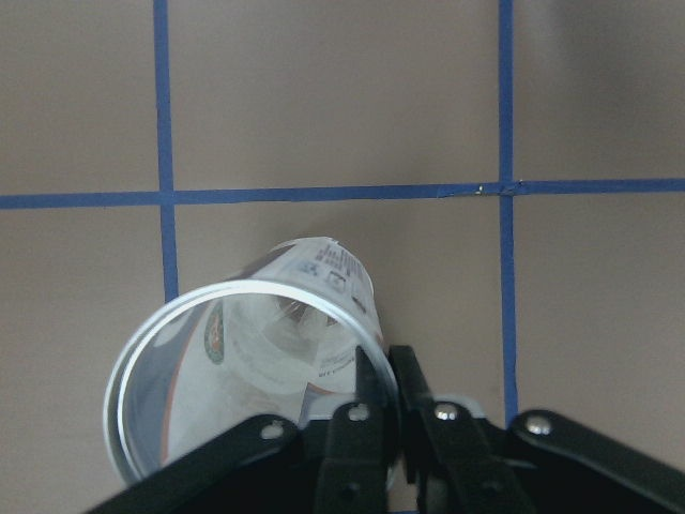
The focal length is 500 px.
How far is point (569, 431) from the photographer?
0.344ft

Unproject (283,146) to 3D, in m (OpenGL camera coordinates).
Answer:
(-0.048, 0.077, -0.354)

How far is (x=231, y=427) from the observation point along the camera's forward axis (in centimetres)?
10.8

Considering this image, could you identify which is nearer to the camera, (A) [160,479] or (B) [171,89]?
(A) [160,479]

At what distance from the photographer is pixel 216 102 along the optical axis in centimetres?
35.2

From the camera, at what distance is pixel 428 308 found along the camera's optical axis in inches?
14.17

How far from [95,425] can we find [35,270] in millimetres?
118

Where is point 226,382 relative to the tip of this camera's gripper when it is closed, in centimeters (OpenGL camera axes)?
(-6.3, -1.4, -4.6)

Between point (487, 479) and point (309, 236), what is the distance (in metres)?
0.281

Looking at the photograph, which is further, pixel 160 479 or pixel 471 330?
pixel 471 330

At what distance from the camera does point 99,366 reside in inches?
13.97

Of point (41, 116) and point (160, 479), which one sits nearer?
point (160, 479)

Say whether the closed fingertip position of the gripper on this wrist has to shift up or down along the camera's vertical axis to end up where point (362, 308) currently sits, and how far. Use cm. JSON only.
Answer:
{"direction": "up", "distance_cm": 2.0}

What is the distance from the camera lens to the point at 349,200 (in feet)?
1.168

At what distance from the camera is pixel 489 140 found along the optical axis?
358 mm

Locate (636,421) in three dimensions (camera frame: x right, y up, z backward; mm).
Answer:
(209, -122, -366)

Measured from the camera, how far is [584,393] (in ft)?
1.197

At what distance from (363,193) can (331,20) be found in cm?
12.3

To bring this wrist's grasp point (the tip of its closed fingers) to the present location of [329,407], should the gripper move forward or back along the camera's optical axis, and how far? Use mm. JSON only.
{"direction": "back", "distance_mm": 37}

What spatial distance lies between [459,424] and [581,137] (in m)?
0.313

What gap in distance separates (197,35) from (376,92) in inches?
5.16

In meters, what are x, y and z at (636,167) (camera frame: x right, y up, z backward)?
(0.206, 0.063, -0.362)

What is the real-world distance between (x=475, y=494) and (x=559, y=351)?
314mm

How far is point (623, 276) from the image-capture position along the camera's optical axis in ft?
1.192

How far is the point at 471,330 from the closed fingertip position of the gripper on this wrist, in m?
0.216
